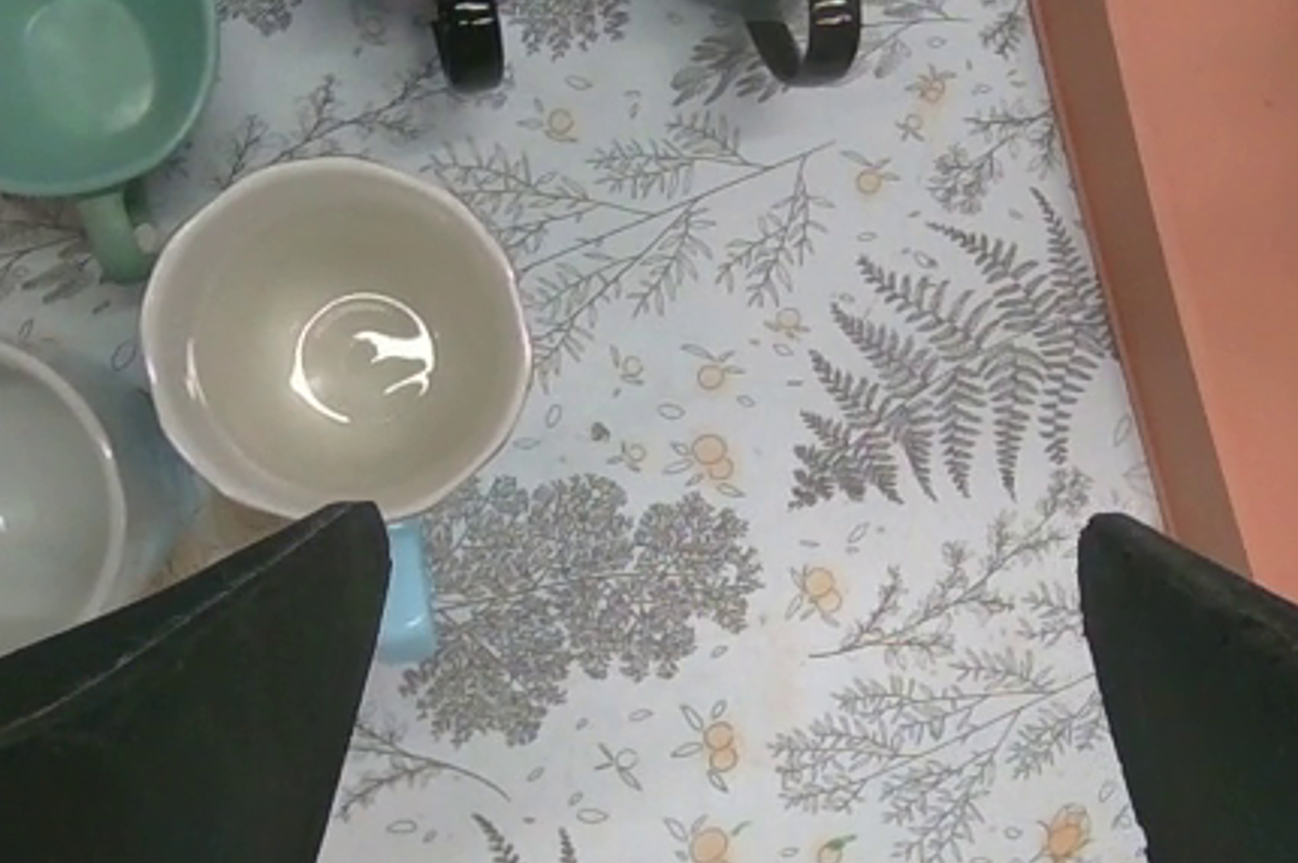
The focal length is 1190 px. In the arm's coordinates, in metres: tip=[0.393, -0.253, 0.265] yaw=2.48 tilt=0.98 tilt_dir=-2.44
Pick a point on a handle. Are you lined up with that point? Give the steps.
Handle: pixel (834, 1)
Spot straight below the gripper: (520, 496)
Gap right in the picture ≈ 0.073 m
Gap up in the picture ≈ 0.137 m
Picture right, in the arm's axes = (cos(yaw), sin(yaw)) = (cos(2.48), sin(2.48)) = (-0.789, 0.614)
Picture up, in the arm's axes = (-sin(yaw), cos(yaw)) = (-0.614, -0.789)
Move = gap right × picture right + gap up × picture up = 0.073 × (-0.789, 0.614) + 0.137 × (-0.614, -0.789) = (-0.142, -0.063) m
New position = tip + move = (0.393, -0.253) + (-0.142, -0.063) = (0.251, -0.316) m
Length of the move = √((-0.142)² + (-0.063)²) = 0.155 m
Lined up (within 0.02 m)? 0.155 ≥ 0.02, so no
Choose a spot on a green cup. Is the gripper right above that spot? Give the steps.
Green cup: pixel (22, 1)
Spot straight below the gripper: (520, 496)
Gap right in the picture ≈ -0.146 m
Gap up in the picture ≈ 0.140 m
Picture right, in the arm's axes = (cos(yaw), sin(yaw)) = (cos(2.48), sin(2.48)) = (-0.789, 0.614)
Picture up, in the arm's axes = (-sin(yaw), cos(yaw)) = (-0.614, -0.789)
Move = gap right × picture right + gap up × picture up = -0.146 × (-0.789, 0.614) + 0.140 × (-0.614, -0.789) = (0.029, -0.200) m
New position = tip + move = (0.393, -0.253) + (0.029, -0.200) = (0.422, -0.453) m
Length of the move = √(0.029² + (-0.200)²) = 0.202 m
Lined up (within 0.02 m)? 0.202 ≥ 0.02, so no
